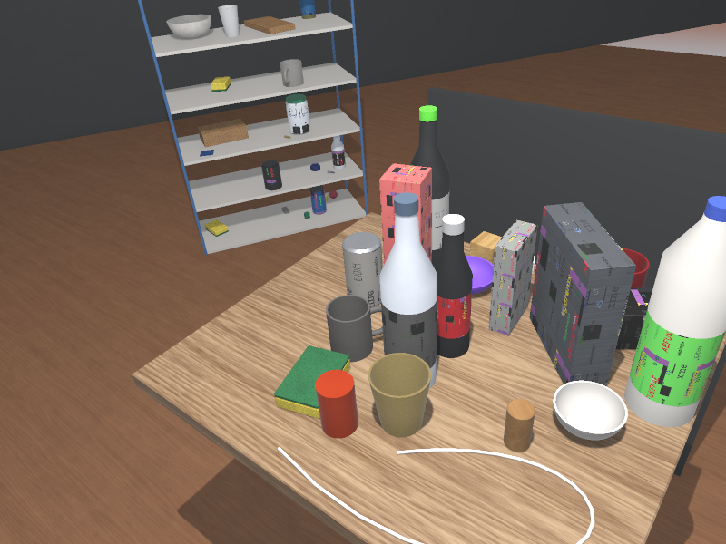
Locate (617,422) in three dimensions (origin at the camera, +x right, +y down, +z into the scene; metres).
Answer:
(0.332, 0.197, 0.748)

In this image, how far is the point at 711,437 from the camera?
5.006ft

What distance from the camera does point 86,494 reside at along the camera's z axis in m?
1.51

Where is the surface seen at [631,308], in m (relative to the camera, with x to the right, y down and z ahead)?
(0.400, 0.055, 0.857)

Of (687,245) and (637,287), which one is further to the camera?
(637,287)

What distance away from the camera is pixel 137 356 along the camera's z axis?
1944 millimetres

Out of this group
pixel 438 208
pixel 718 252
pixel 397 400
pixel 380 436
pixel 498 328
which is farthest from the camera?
pixel 438 208

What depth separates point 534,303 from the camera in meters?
0.93

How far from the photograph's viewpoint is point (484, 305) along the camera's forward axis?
3.270 feet

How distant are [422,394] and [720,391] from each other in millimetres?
1343

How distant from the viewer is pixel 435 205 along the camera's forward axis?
1.02m

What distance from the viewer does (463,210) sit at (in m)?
1.46

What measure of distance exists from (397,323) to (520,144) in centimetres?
68.3

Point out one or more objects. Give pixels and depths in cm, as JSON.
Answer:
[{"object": "bowl", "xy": [590, 410], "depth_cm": 78.6}, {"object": "bottle", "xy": [453, 290], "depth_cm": 81.9}, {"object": "box", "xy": [512, 276], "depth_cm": 86.2}, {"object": "cylinder", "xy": [337, 403], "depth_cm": 74.1}]

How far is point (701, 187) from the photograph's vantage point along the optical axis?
1076mm

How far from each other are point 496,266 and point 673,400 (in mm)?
293

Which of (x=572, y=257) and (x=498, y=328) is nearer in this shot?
(x=572, y=257)

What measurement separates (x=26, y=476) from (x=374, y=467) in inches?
50.64
